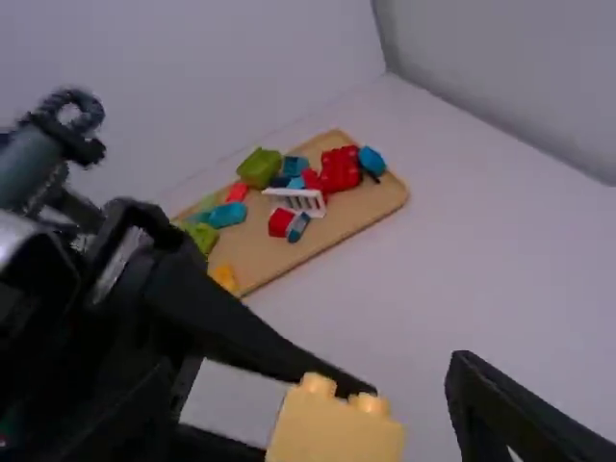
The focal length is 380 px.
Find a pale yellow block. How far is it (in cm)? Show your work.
Position in the image: (321, 427)
Edges: (278, 417), (390, 417)
Size in the image = 390 - 278 = 112 px
Actual size: about 2.9 cm
Distance = focal length * actual size / size in the image = 380 * 2.9 / 112 = 9.8 cm
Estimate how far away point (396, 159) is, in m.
0.587
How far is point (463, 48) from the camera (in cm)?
57.1
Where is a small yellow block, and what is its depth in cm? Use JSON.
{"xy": [223, 274], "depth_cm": 51.0}
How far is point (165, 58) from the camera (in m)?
0.667
